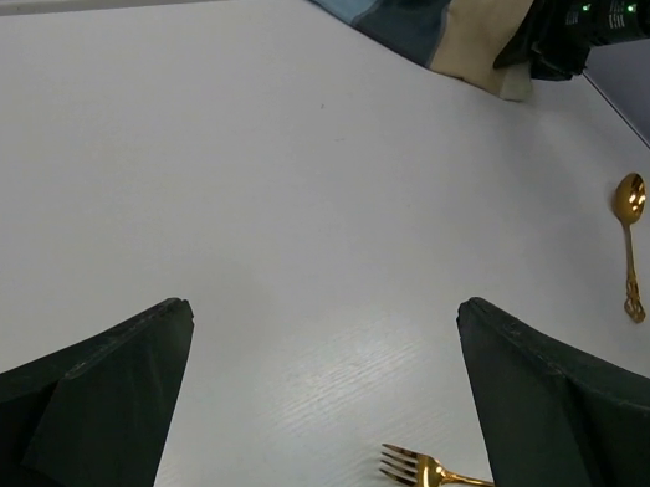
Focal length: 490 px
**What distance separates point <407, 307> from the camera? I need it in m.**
0.446 metres.

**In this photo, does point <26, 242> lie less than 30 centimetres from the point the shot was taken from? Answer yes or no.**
No.

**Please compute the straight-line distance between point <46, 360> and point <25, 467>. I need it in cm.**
2.7 centimetres.

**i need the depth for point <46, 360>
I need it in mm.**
97 millimetres.

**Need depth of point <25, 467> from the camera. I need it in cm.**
7.4 centimetres.

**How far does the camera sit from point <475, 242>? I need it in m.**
0.504 metres.

